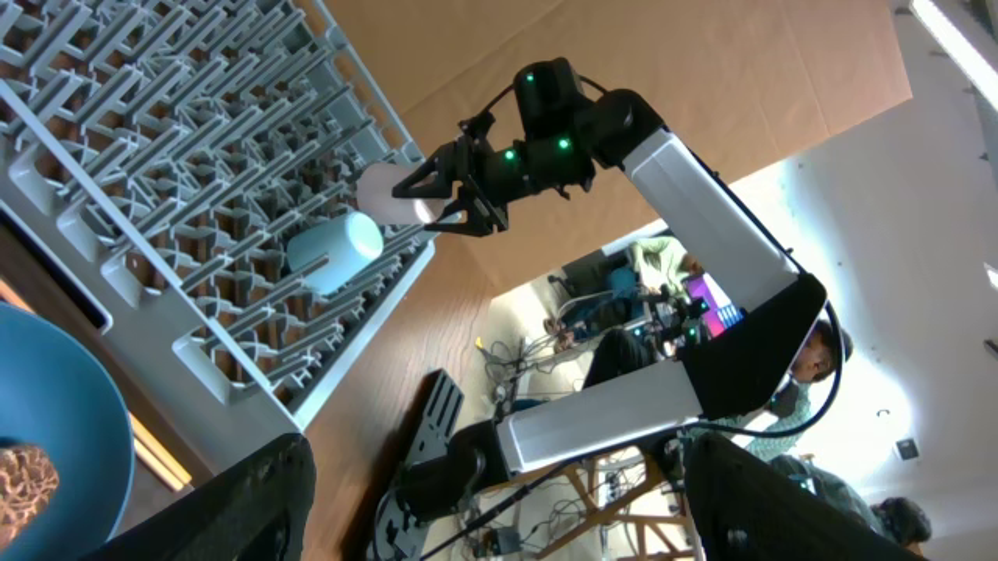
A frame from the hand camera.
> How far ahead of the fingertips is the blue plate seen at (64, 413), measured along the gripper's pointing direction (inches)?
About 7.3 inches.
> Could you work out how far sideways the hand must move to line up with the blue plate (inches)?
Left by 11.3 inches.
